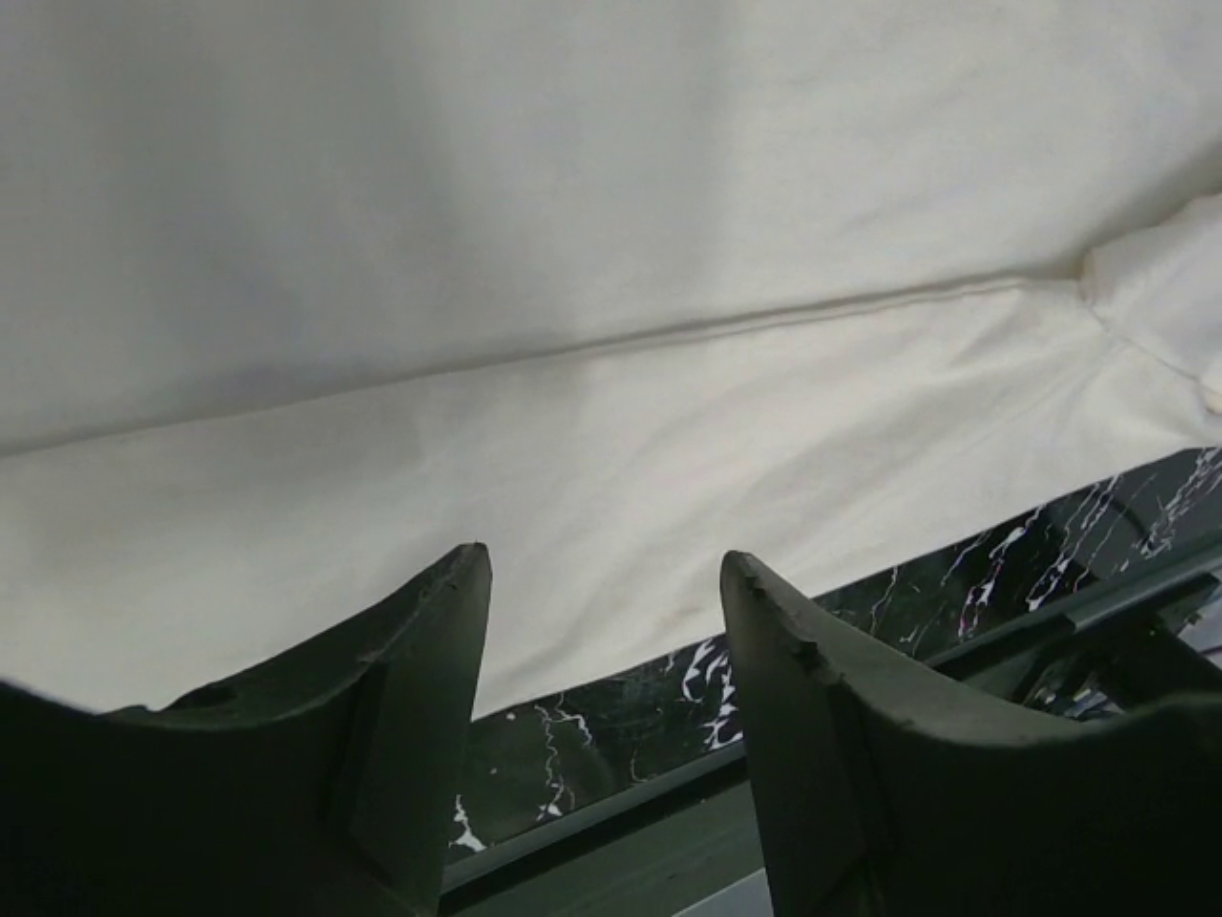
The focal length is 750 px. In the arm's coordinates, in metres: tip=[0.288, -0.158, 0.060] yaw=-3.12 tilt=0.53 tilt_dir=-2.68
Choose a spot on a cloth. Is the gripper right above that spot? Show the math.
Cloth: pixel (273, 201)
Going straight down, the gripper lands at: (517, 443)
Offset right in the picture ≈ -0.042 m
Offset up in the picture ≈ 0.064 m
Picture right, in the arm's axes = (cos(yaw), sin(yaw)) = (cos(-3.12), sin(-3.12)) = (-1.000, -0.022)
Picture up, in the arm's axes = (-sin(yaw), cos(yaw)) = (0.022, -1.000)
Move = offset right · picture right + offset up · picture up = -0.042 · (-1.000, -0.022) + 0.064 · (0.022, -1.000) = (0.043, -0.063) m
New position = tip + move = (0.288, -0.158) + (0.043, -0.063) = (0.331, -0.221) m
Length of the move = √(0.043² + (-0.063)²) = 0.076 m
Lined up (within 0.02 m)? 0.076 ≥ 0.02, so no
